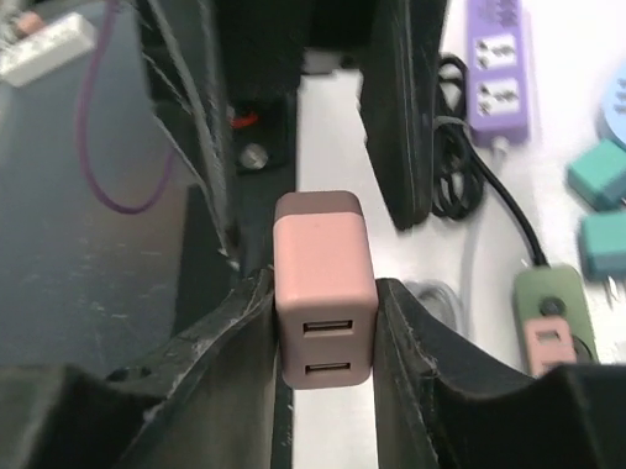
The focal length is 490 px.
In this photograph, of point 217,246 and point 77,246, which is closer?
point 217,246

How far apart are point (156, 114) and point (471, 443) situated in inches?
6.23

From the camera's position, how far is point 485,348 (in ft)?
1.199

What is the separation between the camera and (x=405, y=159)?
147 millimetres

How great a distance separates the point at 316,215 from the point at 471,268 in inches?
11.30

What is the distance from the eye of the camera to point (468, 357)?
83mm

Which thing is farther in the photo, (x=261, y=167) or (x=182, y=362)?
(x=261, y=167)

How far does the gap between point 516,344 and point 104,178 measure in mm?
511

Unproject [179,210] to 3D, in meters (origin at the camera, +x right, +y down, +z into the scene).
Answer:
(-0.147, -0.027, 0.542)

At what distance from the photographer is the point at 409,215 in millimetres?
149

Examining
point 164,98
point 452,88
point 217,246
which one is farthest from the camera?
point 217,246

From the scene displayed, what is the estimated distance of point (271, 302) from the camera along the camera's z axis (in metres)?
0.118

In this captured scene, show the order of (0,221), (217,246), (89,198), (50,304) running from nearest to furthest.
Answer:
(217,246) → (50,304) → (89,198) → (0,221)

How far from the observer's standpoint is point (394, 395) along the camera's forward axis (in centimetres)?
8.8

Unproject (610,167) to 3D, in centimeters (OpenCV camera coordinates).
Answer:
(22.3, -5.0, 35.0)

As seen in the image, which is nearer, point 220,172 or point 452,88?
point 220,172

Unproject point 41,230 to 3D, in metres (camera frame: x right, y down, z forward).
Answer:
(-0.344, -0.006, 0.628)

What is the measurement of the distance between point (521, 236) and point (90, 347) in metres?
0.441

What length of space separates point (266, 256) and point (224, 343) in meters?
0.386

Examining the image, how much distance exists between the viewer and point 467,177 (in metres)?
0.394

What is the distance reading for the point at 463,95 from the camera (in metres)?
0.434

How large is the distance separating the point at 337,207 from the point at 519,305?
0.827 ft

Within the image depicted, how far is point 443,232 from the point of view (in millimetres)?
412
